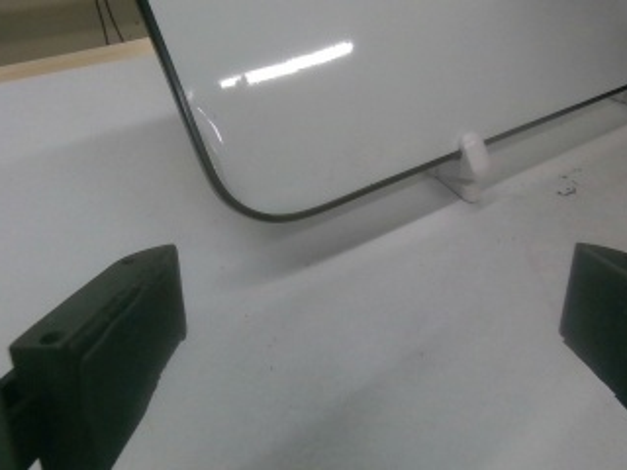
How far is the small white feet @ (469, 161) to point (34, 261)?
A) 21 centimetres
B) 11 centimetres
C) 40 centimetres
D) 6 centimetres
A) 21 centimetres
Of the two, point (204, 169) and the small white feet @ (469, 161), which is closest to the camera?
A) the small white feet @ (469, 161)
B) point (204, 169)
B) point (204, 169)
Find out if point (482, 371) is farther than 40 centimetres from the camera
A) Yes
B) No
B) No
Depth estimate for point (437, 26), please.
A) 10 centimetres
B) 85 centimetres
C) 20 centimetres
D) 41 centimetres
C) 20 centimetres
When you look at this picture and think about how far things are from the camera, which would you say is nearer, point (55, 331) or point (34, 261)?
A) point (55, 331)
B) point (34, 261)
A) point (55, 331)
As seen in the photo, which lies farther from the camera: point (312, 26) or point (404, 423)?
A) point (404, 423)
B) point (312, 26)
B) point (312, 26)
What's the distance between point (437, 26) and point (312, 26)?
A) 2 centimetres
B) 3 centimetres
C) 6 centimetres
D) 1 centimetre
C) 6 centimetres
